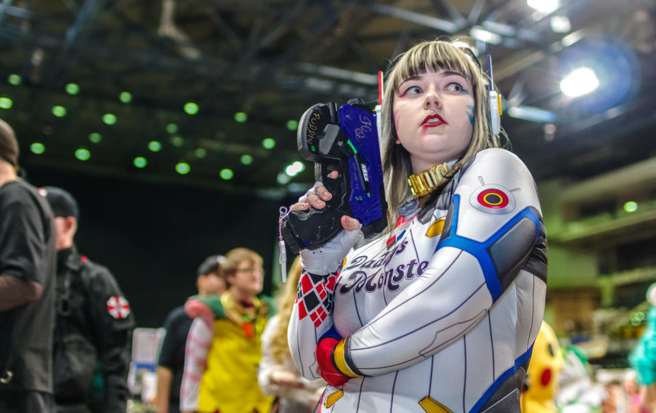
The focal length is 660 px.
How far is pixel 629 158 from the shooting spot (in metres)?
15.1

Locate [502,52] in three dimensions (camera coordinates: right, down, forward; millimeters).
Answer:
(2625, -2322, 9977)

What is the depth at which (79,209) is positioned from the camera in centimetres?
1288

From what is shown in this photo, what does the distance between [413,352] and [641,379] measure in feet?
9.50

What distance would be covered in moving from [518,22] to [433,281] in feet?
28.7

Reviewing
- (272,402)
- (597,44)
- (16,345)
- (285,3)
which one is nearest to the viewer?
(16,345)

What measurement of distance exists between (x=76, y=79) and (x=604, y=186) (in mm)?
11710

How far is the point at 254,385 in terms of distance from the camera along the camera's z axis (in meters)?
4.18

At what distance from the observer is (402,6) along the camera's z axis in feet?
29.7

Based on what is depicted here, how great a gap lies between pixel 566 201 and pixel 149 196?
1031 centimetres

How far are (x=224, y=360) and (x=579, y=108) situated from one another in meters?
7.35

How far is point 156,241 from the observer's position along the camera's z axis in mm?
14070

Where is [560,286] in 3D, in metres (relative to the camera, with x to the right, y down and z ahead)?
(6.17, 2.12, 17.61)

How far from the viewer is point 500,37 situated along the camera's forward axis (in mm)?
8000

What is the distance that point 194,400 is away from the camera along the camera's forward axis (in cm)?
417

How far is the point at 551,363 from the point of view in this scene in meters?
3.38

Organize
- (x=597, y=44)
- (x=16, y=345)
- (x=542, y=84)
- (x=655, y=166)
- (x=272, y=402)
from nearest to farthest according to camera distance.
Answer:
(x=16, y=345)
(x=272, y=402)
(x=597, y=44)
(x=542, y=84)
(x=655, y=166)

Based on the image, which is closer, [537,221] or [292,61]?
[537,221]

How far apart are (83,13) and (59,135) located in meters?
5.01

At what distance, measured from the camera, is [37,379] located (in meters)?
2.05

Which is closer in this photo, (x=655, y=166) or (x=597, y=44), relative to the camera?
(x=597, y=44)

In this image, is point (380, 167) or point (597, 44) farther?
point (597, 44)

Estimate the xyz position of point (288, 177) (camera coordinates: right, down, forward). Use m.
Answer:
(-0.83, -0.62, 14.01)
